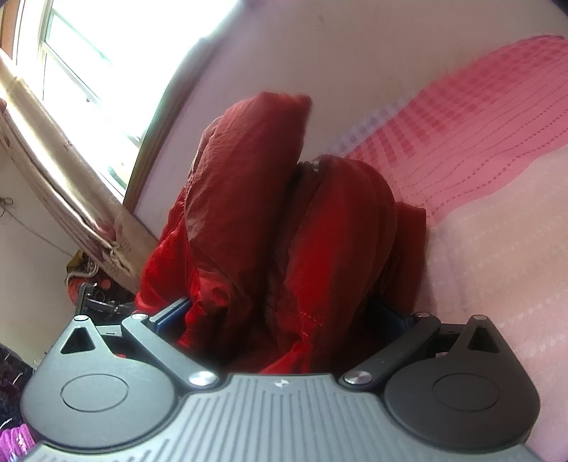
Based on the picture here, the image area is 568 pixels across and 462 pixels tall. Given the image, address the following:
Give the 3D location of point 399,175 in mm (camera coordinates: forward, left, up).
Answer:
(267, -130, 67)

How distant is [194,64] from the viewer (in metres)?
0.486

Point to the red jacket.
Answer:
(284,231)

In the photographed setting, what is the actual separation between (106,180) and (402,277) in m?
1.189

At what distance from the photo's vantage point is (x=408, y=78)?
356 mm

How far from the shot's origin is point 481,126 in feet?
0.631

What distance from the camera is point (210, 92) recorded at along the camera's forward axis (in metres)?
0.521

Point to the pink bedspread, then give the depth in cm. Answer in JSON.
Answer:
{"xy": [479, 124], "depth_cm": 19.7}

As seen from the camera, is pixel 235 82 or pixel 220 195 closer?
pixel 220 195

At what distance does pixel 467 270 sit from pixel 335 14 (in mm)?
444

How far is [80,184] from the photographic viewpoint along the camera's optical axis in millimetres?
869

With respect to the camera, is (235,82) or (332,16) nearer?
(332,16)

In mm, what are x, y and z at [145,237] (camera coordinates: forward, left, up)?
(990, 552, -6)

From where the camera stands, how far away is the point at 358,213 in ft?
0.367

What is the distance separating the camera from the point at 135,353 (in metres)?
0.072

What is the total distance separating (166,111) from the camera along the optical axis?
0.598m

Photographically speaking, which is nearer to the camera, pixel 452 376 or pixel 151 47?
pixel 452 376

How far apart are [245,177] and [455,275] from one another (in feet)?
0.426

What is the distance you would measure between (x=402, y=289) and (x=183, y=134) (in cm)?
66.1
